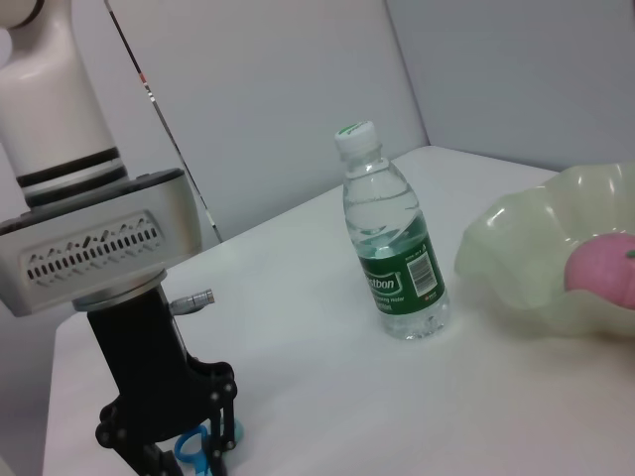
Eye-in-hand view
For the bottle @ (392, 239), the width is 6 cm.
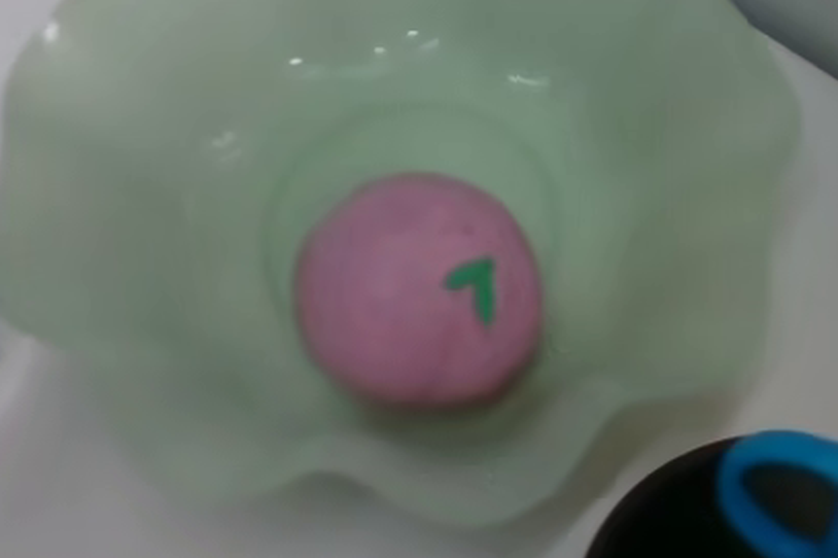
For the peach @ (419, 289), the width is 6 cm.
